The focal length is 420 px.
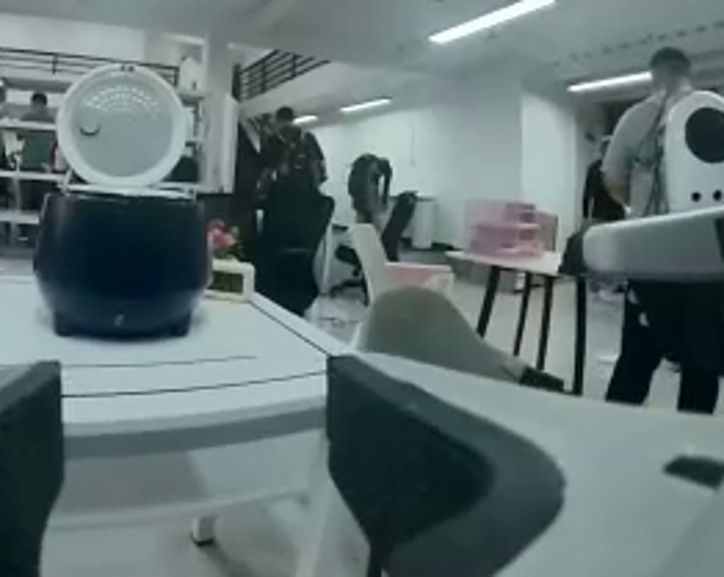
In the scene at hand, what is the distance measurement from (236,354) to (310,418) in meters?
0.146

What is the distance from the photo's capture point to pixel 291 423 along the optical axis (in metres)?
0.539

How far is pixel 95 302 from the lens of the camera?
508 mm

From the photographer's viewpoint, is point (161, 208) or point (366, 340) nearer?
point (161, 208)

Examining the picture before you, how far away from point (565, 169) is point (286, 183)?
5.055 metres

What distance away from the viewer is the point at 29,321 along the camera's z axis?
1.743 feet

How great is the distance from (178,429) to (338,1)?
4130mm

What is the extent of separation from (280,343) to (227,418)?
0.222 meters

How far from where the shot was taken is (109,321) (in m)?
0.531

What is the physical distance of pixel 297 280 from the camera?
2.335 m

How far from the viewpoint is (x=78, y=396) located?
0.404 m

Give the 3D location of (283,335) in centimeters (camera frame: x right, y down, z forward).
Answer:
(-12.9, 8.2, 72.4)

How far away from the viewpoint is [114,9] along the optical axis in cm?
287.2

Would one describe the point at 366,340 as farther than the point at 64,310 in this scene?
Yes

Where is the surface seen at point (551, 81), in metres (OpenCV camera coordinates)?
(2.799, -2.640, 5.526)

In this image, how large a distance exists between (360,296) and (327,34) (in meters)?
2.977

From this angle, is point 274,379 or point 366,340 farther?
point 366,340

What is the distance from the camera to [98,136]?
0.657 meters

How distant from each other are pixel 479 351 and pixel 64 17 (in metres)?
4.337

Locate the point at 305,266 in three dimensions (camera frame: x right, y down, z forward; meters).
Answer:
(-0.303, -0.116, 2.334)

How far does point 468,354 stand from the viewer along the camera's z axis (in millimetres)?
1210
